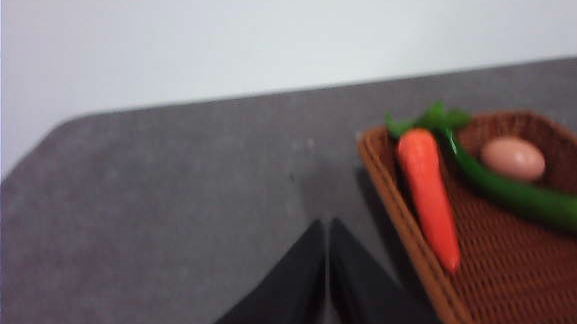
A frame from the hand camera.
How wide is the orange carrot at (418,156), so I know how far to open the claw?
2.8 centimetres
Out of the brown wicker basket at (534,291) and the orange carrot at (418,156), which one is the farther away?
The orange carrot
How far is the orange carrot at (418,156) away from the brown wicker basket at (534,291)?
13.8 centimetres
